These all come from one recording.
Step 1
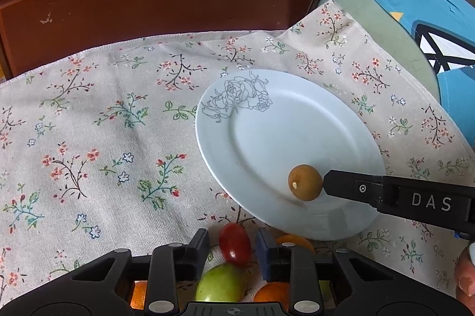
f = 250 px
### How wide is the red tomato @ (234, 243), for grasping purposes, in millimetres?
19 millimetres

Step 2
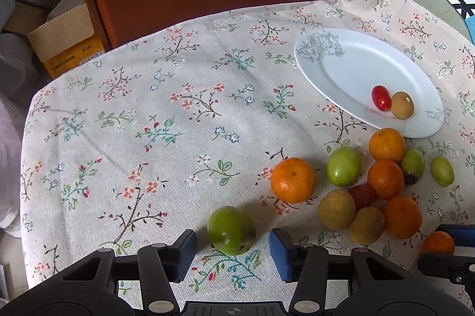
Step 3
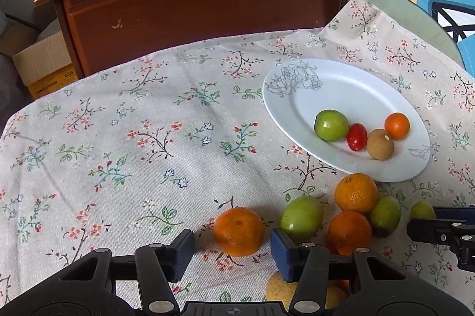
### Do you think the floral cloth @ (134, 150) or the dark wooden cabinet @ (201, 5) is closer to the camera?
Going with the floral cloth.

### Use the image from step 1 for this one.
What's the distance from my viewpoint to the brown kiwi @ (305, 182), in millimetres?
189 millimetres, roughly.

